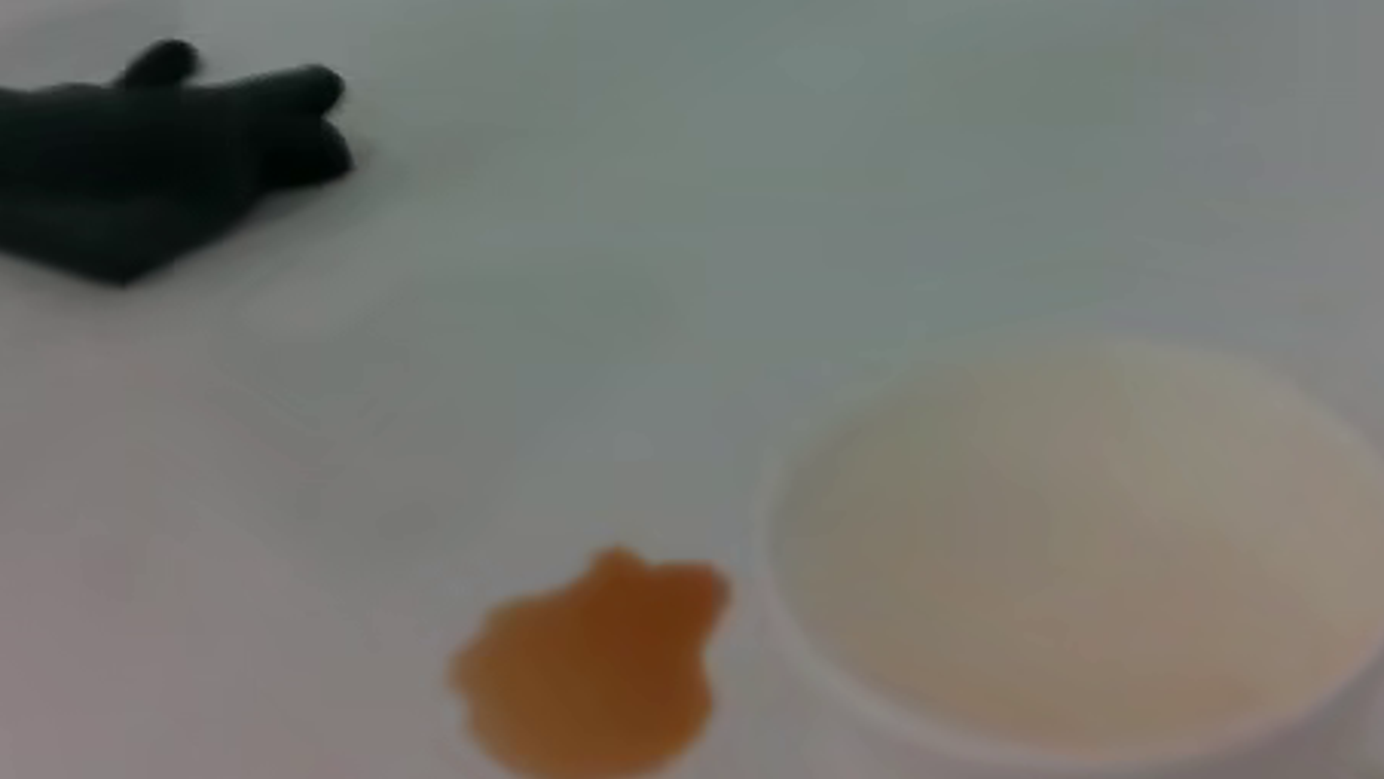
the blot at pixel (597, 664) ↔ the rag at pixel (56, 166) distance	21cm.
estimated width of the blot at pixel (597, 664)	5cm.
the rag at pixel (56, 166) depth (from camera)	45cm.
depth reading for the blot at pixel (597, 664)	32cm.
